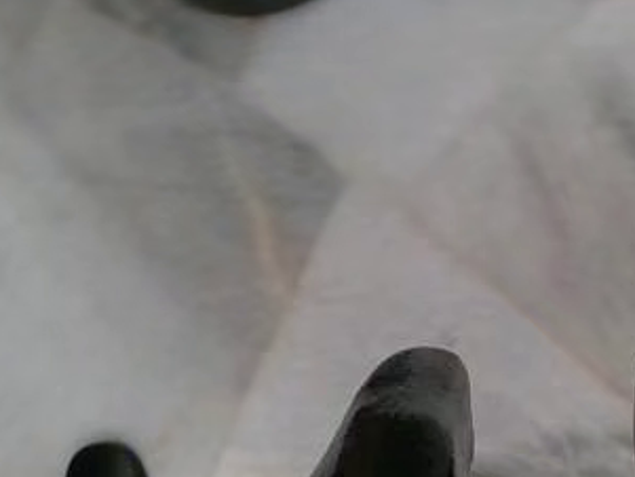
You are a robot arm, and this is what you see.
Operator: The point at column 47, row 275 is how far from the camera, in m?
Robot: 0.759
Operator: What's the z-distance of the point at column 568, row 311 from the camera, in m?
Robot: 0.662
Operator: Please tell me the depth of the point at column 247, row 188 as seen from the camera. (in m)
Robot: 0.733
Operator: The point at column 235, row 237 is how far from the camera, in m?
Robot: 0.727
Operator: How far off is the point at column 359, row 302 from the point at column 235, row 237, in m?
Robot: 0.118
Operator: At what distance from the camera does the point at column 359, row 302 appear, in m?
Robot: 0.696
